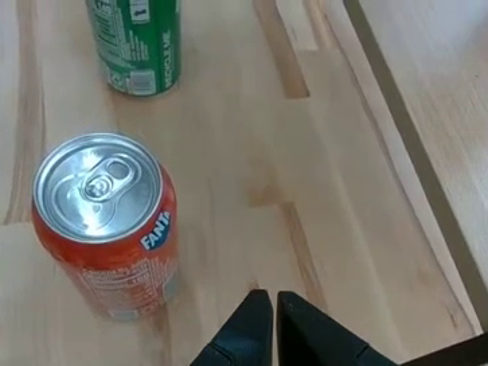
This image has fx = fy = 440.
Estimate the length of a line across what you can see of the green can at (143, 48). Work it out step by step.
True size ~ 6.0 cm
Endpoints: (97, 48), (180, 48)
Size in the image = 180 - 97 = 83 px
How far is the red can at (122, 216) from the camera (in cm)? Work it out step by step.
True size ~ 6.0 cm
Endpoints: (62, 265), (170, 178)
Size in the image = sqrt((170 - 62)**2 + (265 - 178)**2) = 139 px
Depth = focal length * true size / size in the image = 440 * 6.0 / 139 = 19.0 cm
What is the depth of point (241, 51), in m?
0.391
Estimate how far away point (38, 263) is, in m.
0.294
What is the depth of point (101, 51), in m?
0.319
